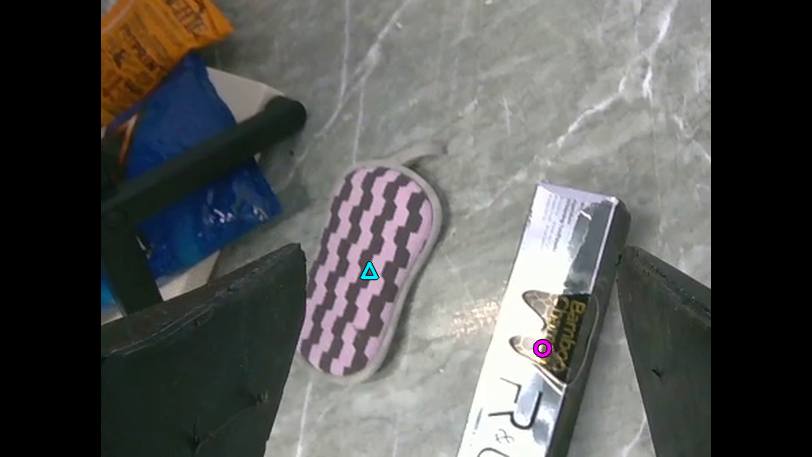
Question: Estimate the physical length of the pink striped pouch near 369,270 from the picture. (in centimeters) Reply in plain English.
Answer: Approximately 16.4 centimeters.

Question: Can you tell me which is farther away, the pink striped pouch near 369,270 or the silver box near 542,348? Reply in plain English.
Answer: The pink striped pouch is deeper.

